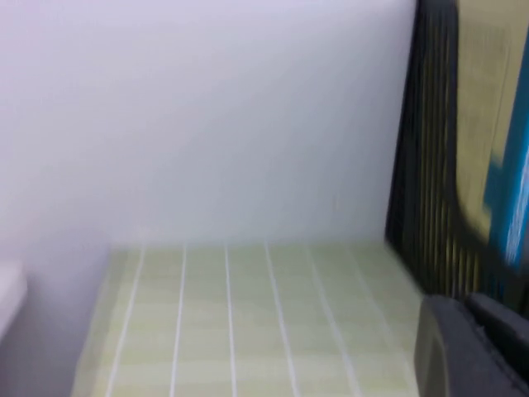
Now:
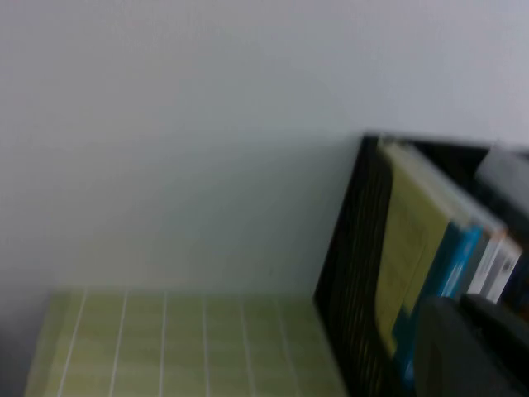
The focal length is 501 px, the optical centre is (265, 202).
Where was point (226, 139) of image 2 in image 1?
[266, 25]
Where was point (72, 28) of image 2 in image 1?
out of view
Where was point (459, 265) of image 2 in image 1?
out of view
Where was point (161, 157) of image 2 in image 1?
[202, 54]
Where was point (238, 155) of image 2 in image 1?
[280, 43]
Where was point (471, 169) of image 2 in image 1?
out of view
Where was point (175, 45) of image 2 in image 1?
out of view
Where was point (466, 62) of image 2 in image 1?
out of view
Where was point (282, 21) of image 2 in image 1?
out of view
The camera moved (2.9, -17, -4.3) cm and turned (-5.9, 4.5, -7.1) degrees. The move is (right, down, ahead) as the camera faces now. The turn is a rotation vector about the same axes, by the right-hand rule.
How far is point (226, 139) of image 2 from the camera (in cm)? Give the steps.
Match in image 1: (266, 25)
Lens distortion: small
With the camera's turn undone = (266, 25) rotated by (5.9, -4.5, 7.1) degrees = (252, -37)
Parallax in y = -37 - 139 = -176 px
Pixels from centre = -37 - 202 = -239 px
Depth = (focal length · move down - pixels from centre · move ahead) / parallax = (501 · (-17) - (-239) · (-4.3)) / (-176) = (-8517 - 1027.7) / (-176) = -9544.7 / (-176) = 54.2 cm
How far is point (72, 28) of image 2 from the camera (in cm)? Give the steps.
Match in image 1: out of view, so can't triangulate
Depth ≈ 46.7 cm
